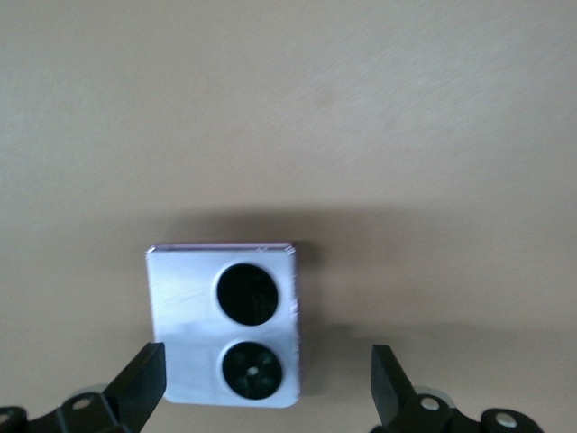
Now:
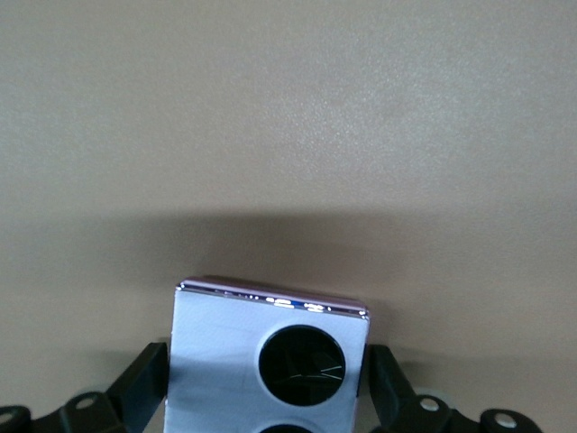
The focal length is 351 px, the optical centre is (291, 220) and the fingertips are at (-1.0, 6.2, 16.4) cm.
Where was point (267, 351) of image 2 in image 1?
[220, 286]
